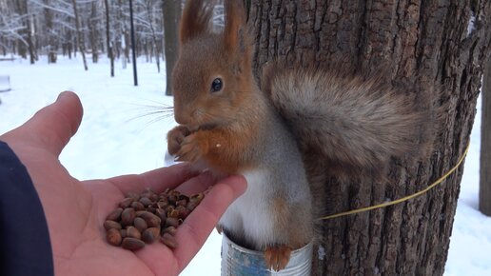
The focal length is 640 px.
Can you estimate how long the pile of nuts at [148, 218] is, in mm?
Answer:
74 mm
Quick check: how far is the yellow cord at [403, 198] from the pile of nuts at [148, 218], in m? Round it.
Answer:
0.19 m
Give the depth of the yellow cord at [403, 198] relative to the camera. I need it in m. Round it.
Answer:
0.48 m
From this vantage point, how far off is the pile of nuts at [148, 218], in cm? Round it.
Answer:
45 cm
